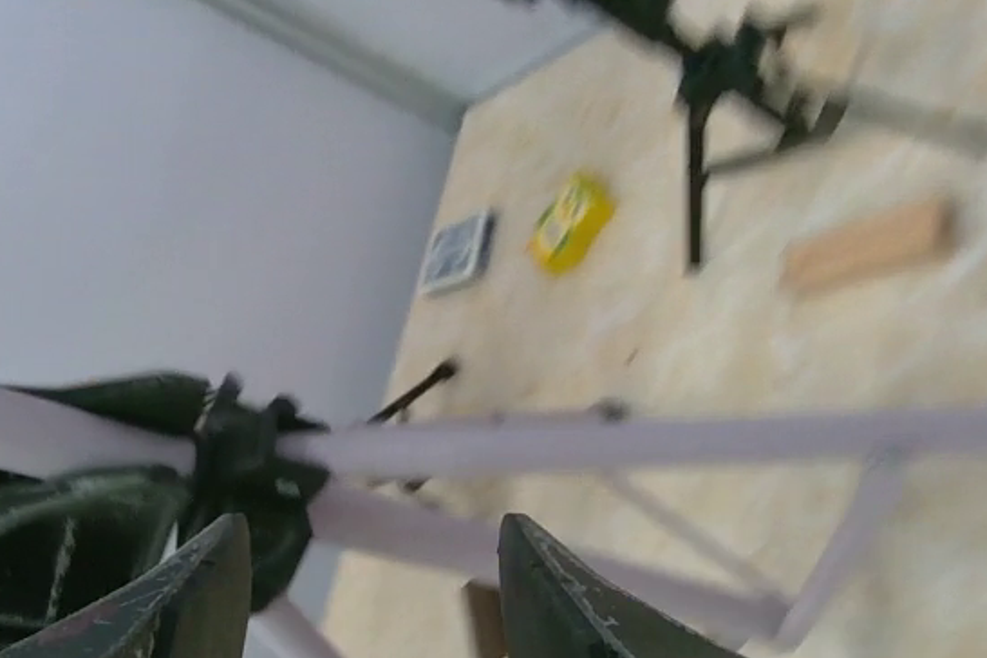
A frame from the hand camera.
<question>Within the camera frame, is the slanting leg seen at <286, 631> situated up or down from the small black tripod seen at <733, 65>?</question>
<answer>down</answer>
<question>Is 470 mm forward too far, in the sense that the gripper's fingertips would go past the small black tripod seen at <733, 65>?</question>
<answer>Yes</answer>
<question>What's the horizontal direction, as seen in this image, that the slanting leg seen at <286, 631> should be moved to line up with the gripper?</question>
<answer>right</answer>
